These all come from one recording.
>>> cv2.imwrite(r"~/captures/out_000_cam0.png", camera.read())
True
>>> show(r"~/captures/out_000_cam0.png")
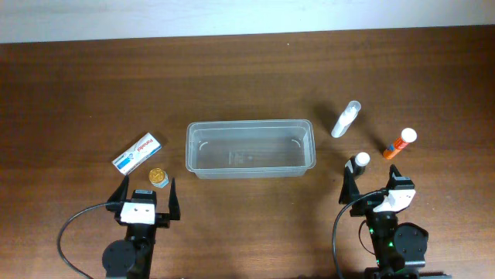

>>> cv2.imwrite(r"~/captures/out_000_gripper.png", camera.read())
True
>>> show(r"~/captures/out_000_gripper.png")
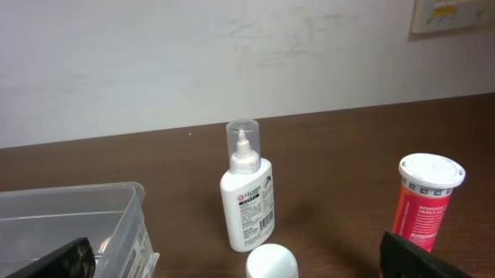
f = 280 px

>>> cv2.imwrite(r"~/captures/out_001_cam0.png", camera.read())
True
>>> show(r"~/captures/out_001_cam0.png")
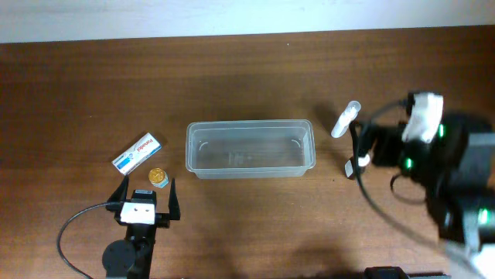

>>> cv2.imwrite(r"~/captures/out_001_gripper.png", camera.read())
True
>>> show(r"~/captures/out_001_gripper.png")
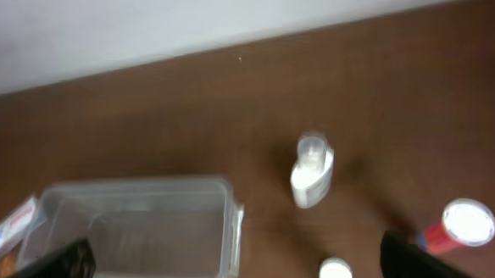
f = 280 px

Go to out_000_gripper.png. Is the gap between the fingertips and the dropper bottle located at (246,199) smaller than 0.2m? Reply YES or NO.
YES.
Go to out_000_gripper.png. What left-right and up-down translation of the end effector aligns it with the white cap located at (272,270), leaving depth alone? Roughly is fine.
Just 0.03m right and 0.05m down.
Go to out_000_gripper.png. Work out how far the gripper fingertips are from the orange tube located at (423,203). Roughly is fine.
Around 0.15m to the orange tube located at (423,203).
